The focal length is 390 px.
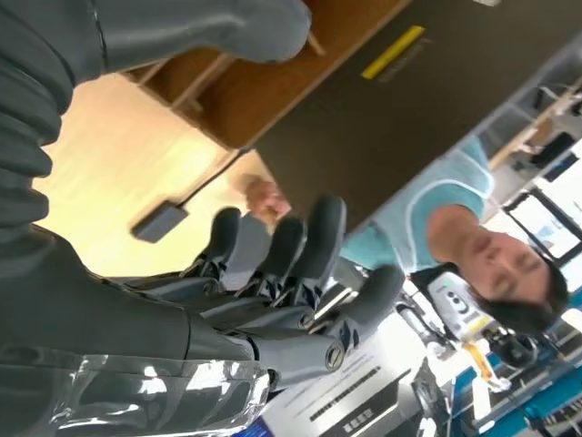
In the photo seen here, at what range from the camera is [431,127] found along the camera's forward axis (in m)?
0.322

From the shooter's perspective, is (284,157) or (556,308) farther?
(556,308)

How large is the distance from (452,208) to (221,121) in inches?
26.39

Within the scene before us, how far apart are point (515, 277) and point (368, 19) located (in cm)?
65.3

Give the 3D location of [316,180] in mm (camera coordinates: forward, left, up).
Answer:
(367, -24, 35)

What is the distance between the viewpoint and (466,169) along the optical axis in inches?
32.79

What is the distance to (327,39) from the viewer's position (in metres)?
0.283

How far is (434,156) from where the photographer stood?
308 millimetres

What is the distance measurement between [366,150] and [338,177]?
0.035 meters

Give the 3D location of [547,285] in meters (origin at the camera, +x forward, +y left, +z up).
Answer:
(0.718, -0.492, -0.128)

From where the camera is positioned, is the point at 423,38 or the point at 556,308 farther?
the point at 556,308

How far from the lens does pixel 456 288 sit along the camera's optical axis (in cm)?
165.2

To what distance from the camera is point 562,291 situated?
2.359ft

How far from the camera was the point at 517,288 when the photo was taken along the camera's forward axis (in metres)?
0.736

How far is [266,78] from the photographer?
297mm

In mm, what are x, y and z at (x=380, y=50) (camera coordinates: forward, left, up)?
(392, -91, 169)

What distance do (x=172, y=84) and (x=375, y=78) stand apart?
0.204 m

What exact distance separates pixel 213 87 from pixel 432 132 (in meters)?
0.181

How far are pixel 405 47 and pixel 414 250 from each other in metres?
0.562

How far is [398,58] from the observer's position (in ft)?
1.228
